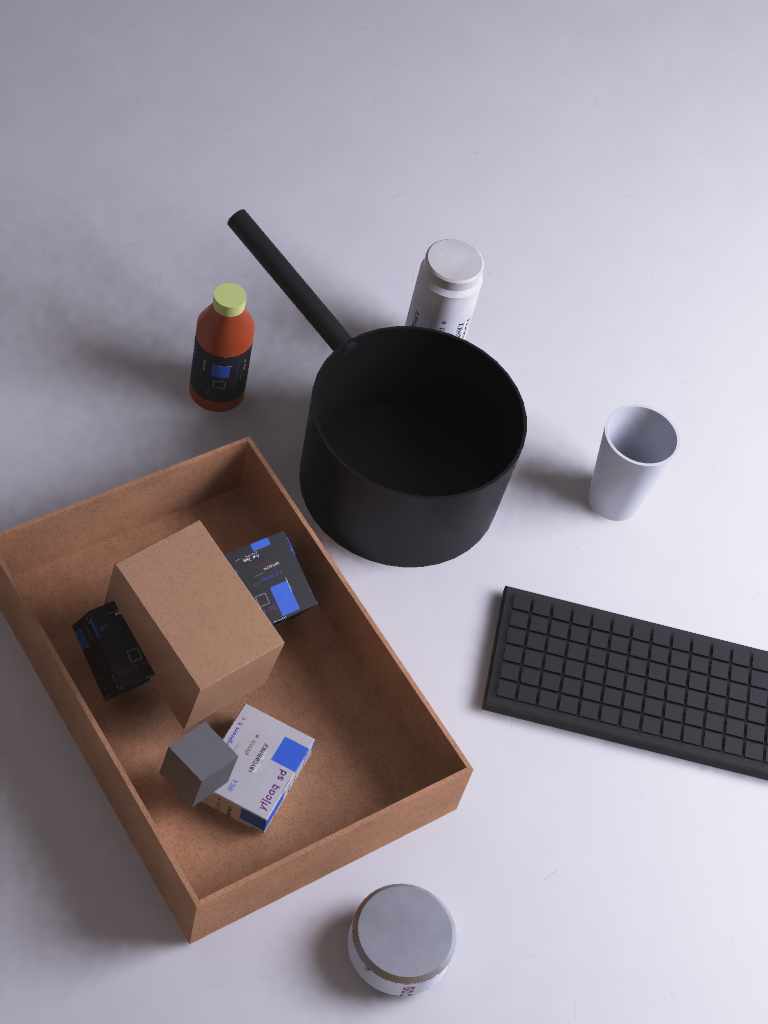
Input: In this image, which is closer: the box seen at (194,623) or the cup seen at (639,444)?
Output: The box.
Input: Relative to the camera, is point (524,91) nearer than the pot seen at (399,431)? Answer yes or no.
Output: no
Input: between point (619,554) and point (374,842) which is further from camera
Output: Point (619,554).
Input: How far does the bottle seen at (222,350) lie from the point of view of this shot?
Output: Estimated at 1.74 m.
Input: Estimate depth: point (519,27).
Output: The camera is 2.21 m from point (519,27).
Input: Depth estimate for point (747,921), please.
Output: The camera is 1.59 m from point (747,921).
